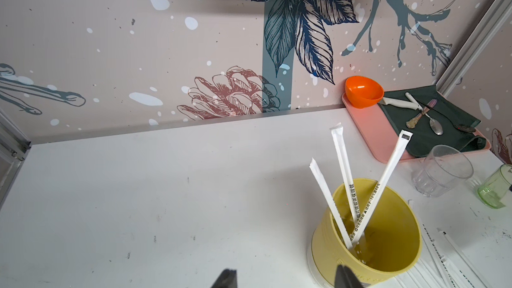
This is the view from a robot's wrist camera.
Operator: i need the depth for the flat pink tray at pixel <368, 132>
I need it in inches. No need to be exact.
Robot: 24 inches
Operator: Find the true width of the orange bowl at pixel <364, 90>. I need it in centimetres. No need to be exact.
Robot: 12 centimetres
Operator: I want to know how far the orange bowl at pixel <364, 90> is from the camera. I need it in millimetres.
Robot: 664 millimetres
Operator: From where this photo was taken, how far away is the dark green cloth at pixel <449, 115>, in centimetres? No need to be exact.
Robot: 68 centimetres
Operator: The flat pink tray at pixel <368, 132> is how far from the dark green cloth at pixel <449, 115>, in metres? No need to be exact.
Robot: 0.31 metres
